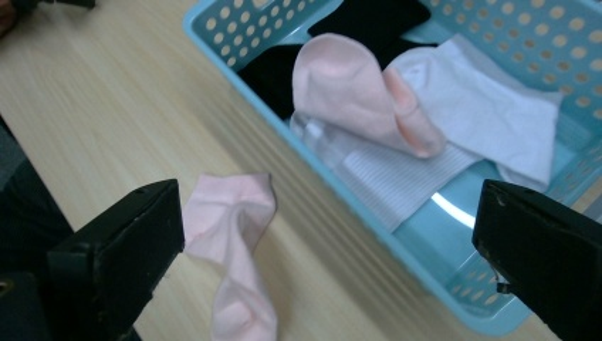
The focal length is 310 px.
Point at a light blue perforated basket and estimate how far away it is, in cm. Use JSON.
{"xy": [538, 36], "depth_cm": 23.6}
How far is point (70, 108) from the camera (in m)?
0.329
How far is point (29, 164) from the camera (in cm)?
35.4
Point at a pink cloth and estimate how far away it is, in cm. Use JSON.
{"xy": [359, 98], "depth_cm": 23.4}
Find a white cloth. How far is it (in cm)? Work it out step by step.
Pixel: (494, 117)
Opposite edges: (398, 58), (552, 148)
Apparent size = √((552 - 398)² + (148 - 58)²) = 178 px
Physical size ≈ 13.8 cm
Distance = focal length · physical size / apparent size = 310 · 13.8 / 178 = 24.0 cm
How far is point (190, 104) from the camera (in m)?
0.312
